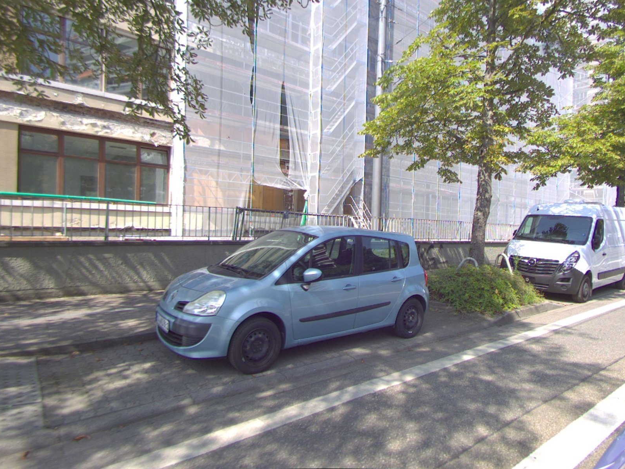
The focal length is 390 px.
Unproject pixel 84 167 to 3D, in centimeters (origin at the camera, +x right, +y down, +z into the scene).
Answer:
(-1194, -339, 2090)

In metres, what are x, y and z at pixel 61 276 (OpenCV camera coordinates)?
(-4.47, 0.71, 7.15)

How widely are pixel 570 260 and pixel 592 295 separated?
1.88 metres

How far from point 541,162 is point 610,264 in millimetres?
6123

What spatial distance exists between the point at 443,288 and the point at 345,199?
41.7 feet

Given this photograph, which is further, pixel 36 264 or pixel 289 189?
pixel 289 189

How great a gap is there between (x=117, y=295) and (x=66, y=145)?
40.6 feet

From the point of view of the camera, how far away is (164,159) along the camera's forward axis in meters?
17.4

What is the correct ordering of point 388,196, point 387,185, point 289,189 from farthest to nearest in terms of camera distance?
point 388,196 > point 387,185 > point 289,189

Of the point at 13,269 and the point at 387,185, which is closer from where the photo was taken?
the point at 13,269

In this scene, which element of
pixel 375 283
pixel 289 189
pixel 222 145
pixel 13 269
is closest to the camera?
pixel 375 283

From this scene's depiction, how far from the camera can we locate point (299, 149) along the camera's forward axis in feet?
62.0

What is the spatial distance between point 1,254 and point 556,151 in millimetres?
17337

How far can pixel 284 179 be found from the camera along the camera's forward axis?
20.7 metres

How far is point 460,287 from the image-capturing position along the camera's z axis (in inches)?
304

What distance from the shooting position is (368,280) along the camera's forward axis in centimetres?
515

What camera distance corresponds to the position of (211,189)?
1838 centimetres

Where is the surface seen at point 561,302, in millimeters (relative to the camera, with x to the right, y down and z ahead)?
(5831, 1526, 8816)

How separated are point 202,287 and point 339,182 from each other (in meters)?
18.9

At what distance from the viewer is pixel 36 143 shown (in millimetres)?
16619

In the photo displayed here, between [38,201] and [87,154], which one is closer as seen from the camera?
[38,201]

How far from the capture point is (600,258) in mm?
9390

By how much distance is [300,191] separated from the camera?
837 inches
